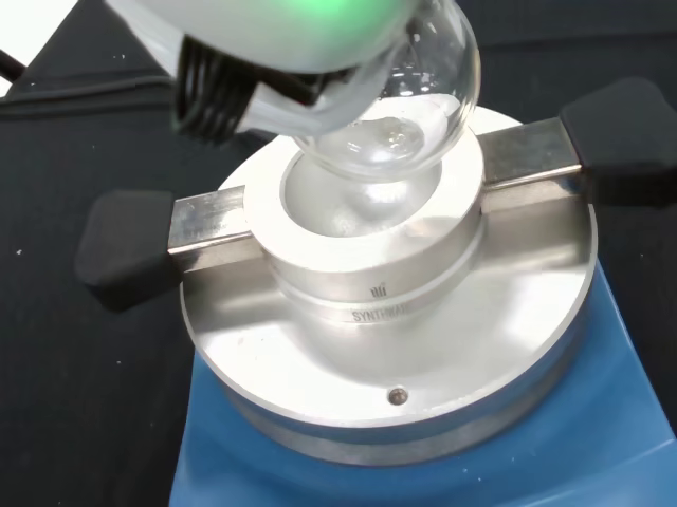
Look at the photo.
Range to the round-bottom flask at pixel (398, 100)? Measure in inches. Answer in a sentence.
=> The round-bottom flask at pixel (398, 100) lies at roughly 6.3 in from the camera.
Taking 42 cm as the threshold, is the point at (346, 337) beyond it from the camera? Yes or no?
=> no
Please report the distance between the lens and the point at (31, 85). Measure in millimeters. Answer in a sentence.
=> Along the camera's viewing axis, the point at (31, 85) is 517 mm out.
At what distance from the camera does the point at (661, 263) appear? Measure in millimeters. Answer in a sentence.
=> From the viewpoint of this photo, the point at (661, 263) is 304 mm away.
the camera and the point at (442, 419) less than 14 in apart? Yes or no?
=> yes
